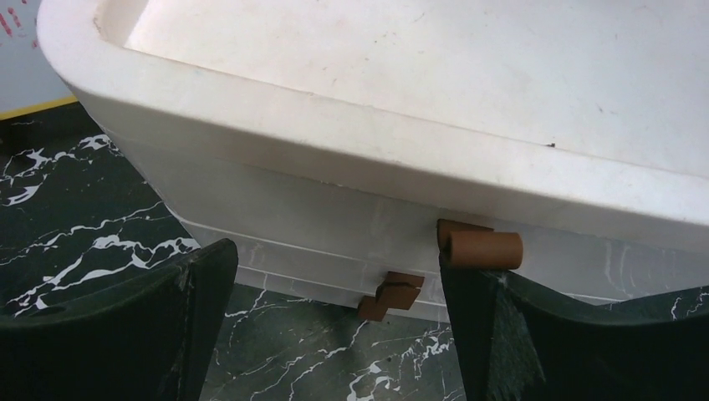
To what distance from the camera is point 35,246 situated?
304 millimetres

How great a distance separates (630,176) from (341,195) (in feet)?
0.265

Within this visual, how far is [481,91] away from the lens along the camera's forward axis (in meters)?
0.128

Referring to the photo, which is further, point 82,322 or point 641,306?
point 641,306

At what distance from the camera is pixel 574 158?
96mm

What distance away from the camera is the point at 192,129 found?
0.094 meters

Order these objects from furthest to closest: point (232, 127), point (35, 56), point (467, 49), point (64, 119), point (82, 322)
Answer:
point (64, 119) → point (35, 56) → point (467, 49) → point (232, 127) → point (82, 322)

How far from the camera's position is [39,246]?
1.000 feet

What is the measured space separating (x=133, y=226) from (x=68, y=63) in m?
0.270

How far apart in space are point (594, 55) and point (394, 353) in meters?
0.261

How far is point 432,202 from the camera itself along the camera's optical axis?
10.8cm

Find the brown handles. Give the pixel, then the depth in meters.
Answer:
[481, 248], 0.104 meters

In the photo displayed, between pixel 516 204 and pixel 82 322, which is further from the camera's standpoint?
pixel 516 204

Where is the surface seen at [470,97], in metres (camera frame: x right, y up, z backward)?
(0.041, 0.038, -0.127)

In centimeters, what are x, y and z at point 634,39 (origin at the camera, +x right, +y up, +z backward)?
(11.0, 6.5, -14.2)

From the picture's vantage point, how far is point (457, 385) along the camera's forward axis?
30.8 cm

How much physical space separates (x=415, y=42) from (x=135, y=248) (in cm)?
29.9

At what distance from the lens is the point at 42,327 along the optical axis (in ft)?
0.185
